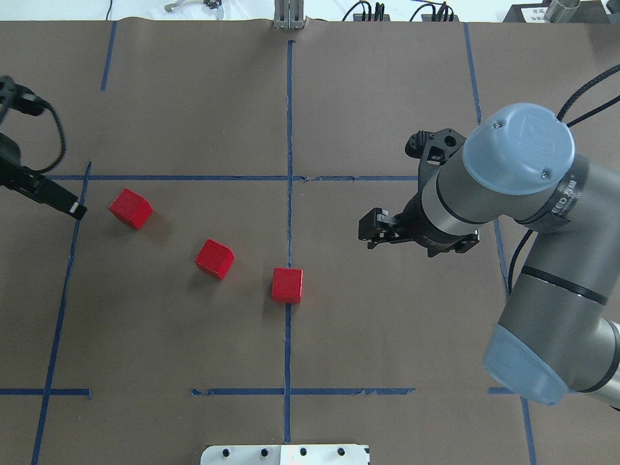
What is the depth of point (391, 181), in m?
0.90
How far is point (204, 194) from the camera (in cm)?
88.8
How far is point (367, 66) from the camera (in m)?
0.99
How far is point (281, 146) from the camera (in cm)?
92.7
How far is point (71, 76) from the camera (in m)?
0.98
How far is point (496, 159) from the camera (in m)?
0.37
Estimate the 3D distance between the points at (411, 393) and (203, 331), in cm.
37.0
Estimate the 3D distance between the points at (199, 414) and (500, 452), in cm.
49.1
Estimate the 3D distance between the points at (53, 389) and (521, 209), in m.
0.76
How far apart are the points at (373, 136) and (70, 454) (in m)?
0.79
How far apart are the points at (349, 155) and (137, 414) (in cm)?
61.1
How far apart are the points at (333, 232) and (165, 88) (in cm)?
48.4
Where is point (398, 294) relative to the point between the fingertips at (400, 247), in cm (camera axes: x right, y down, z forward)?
2.9, 9.0, 14.8
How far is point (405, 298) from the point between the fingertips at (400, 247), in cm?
18.0
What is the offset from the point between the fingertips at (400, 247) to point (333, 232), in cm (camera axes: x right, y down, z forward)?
-8.4, -2.1, 19.1
